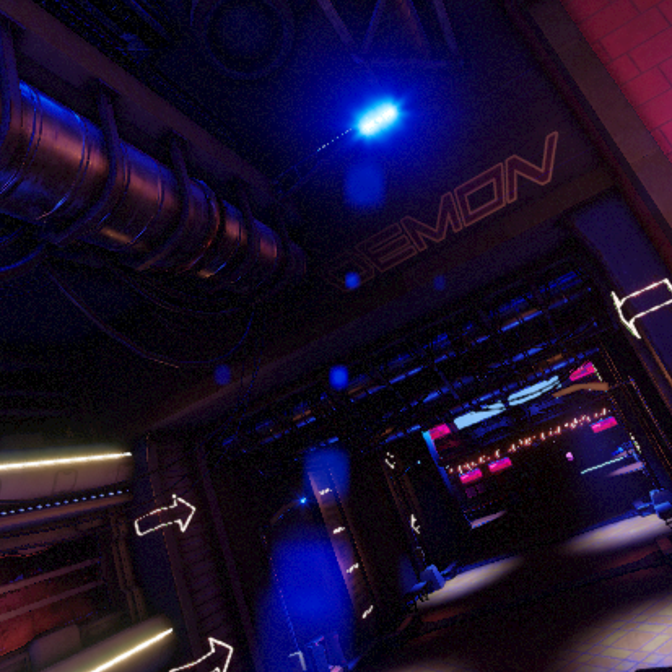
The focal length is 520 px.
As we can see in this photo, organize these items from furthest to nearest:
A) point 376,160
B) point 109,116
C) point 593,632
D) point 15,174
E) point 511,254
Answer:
point 593,632 → point 376,160 → point 511,254 → point 109,116 → point 15,174

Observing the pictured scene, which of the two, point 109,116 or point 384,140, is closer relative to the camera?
point 109,116

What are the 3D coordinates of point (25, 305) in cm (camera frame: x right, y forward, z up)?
(-770, 1309, 79)

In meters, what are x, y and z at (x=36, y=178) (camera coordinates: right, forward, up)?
(-3.83, 6.71, 2.04)

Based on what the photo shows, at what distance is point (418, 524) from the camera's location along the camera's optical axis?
3080cm

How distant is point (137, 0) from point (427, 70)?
10.5 meters

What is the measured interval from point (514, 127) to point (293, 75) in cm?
678

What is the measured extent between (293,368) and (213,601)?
700 cm

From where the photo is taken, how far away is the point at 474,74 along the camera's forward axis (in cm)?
1217

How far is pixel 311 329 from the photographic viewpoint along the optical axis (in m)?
12.7

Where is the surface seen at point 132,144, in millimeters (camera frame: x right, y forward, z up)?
(-3530, 9058, 3359)

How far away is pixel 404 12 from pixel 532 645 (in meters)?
16.8

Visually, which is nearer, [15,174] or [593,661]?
[15,174]

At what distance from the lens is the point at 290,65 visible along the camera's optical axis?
14.9 meters

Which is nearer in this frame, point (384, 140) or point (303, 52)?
point (384, 140)

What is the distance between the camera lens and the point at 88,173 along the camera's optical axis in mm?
7238

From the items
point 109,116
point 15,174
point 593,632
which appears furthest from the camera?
point 593,632

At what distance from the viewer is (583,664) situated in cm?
1277

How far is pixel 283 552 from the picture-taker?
19116 millimetres

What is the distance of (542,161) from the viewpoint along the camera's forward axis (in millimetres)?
11007

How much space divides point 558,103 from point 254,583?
1614 cm

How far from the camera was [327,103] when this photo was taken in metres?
14.0

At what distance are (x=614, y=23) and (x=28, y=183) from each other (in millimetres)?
9788
